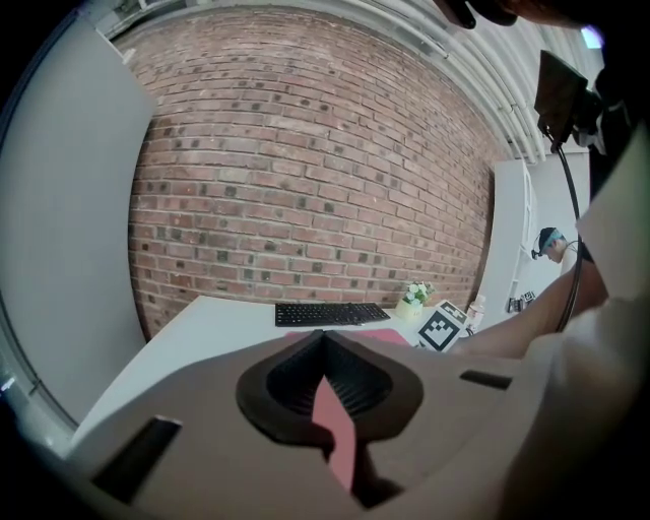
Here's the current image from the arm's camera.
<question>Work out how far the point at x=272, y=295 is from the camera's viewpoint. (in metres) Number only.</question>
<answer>0.585</answer>
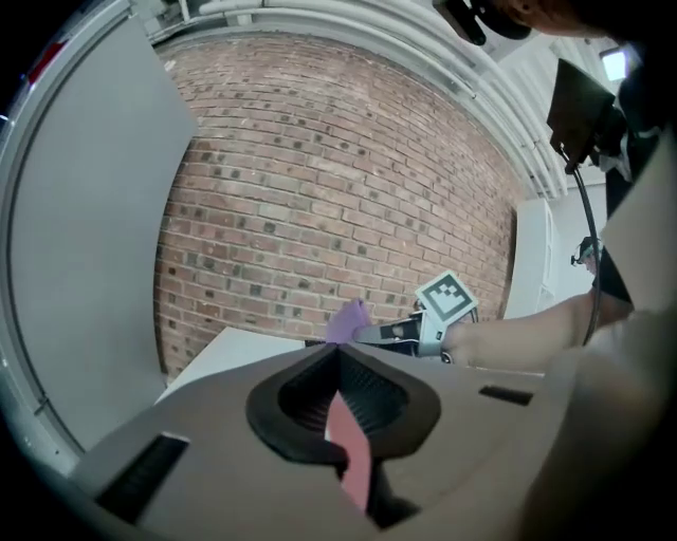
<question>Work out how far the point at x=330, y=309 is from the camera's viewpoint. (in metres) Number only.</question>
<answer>0.629</answer>
